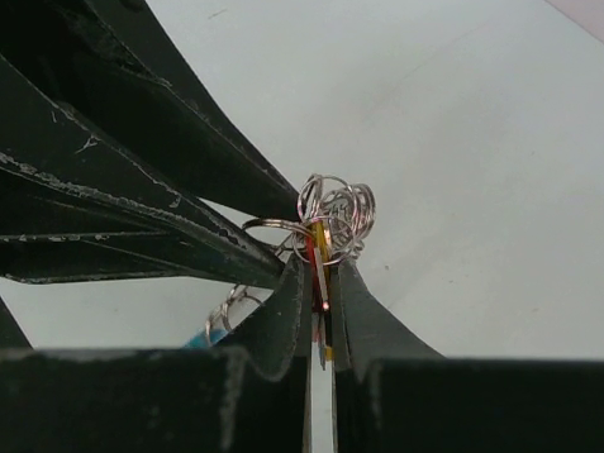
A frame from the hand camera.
farther target (the surface at (x=452, y=122), the surface at (x=123, y=242)): The surface at (x=452, y=122)
depth of the surface at (x=566, y=390): 1.3 inches
viewer distance to the surface at (x=376, y=153): 18.7 inches
